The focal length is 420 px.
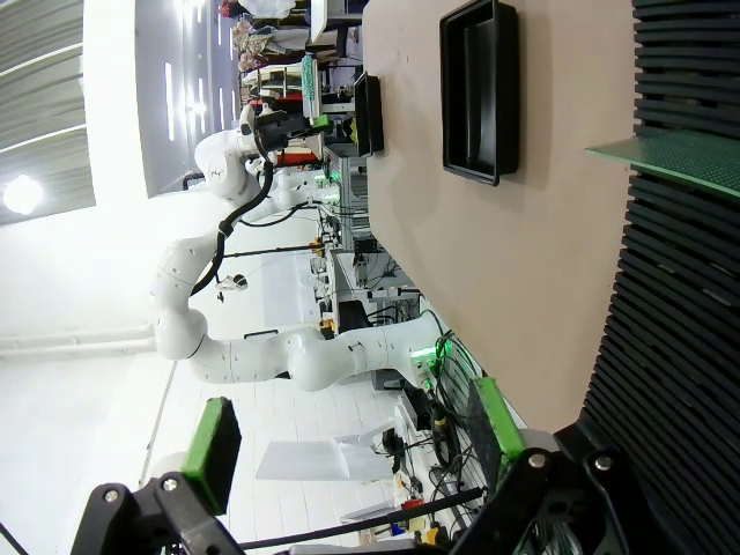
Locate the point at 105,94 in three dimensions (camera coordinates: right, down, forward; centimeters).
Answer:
(-263.4, -192.0, 323.7)

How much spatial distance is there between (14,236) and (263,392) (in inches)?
133.95

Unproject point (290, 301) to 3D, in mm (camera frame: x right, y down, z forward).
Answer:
(-530, 84, 2699)

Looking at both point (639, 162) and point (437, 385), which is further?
point (437, 385)

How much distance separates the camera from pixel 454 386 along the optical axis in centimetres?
98.4

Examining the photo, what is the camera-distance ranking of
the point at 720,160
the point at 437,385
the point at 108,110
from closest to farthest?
the point at 720,160 < the point at 437,385 < the point at 108,110

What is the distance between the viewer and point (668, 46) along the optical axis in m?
0.162

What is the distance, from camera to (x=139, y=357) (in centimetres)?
423.1

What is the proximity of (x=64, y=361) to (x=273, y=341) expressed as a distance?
4.617 meters

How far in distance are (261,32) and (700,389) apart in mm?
5463

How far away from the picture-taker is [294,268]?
9.238ft

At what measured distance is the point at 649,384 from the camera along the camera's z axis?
214mm

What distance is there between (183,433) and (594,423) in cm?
373.5

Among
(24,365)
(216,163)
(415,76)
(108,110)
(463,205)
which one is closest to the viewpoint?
(463,205)

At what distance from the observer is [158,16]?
362.6 cm

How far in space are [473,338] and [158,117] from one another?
471.1 centimetres

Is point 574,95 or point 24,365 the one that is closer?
point 574,95

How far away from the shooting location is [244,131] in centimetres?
87.4

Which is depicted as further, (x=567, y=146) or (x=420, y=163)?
(x=420, y=163)

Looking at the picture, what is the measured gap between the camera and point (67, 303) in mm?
3927

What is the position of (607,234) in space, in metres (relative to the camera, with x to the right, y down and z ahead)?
(0.172, -0.040, 0.271)

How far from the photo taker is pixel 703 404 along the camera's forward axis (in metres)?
0.170

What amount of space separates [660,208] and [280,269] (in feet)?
8.969
